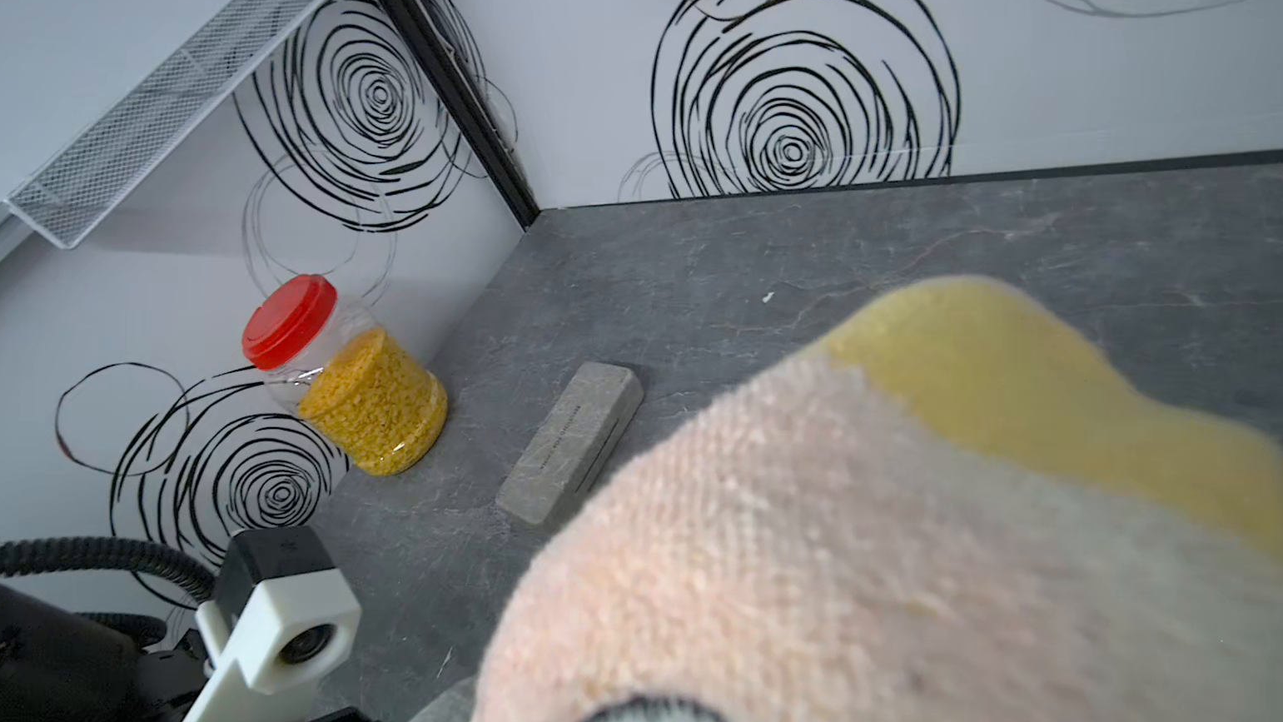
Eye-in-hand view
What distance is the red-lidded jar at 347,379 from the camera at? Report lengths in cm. around 58 cm
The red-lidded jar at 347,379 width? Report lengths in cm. around 12 cm
